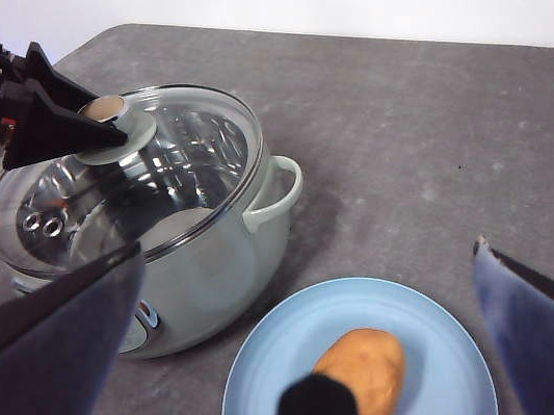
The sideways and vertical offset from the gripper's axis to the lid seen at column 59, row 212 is 9.3 inches to the left and 5.2 inches down.
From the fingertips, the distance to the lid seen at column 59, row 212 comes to 15.5 inches.
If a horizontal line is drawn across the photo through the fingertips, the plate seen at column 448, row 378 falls below it.
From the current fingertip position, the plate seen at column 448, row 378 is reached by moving 4.2 inches to the right, 8.4 inches down and 6.4 inches forward.
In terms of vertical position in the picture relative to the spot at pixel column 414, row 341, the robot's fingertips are further up.
